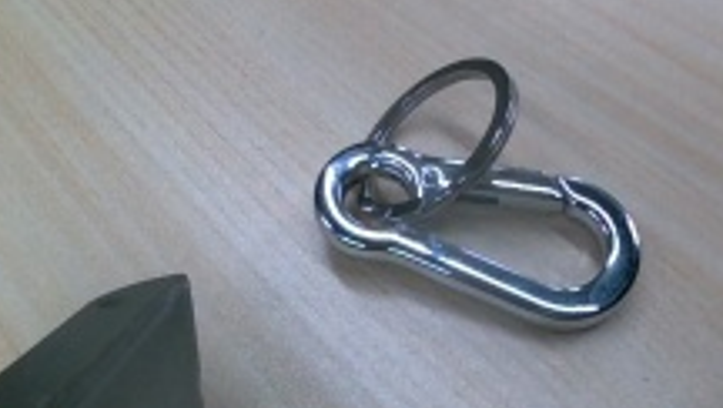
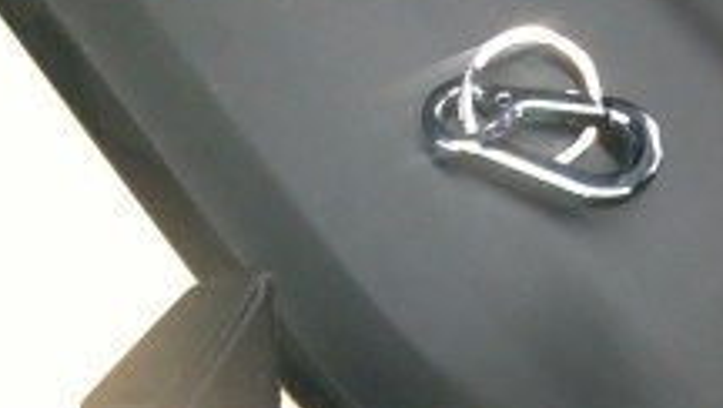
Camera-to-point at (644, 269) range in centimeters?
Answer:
Roughly 14.8 cm.
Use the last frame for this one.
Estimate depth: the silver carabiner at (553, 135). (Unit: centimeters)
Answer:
That's 15.5 cm.
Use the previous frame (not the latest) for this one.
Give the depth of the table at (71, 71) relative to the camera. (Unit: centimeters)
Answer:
I'd estimate 14.0 cm.
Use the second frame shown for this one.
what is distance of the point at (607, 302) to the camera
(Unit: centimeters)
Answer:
It's about 14.9 cm away.
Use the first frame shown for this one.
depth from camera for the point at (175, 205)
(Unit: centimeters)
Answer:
Looks like 12.2 cm.
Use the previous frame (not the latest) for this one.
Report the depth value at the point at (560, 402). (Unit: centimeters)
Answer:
Approximately 9.7 cm.
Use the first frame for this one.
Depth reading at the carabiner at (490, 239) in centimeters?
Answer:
11.3 cm, roughly.
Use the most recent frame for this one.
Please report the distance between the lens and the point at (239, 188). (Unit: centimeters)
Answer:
The depth is 16.3 cm.
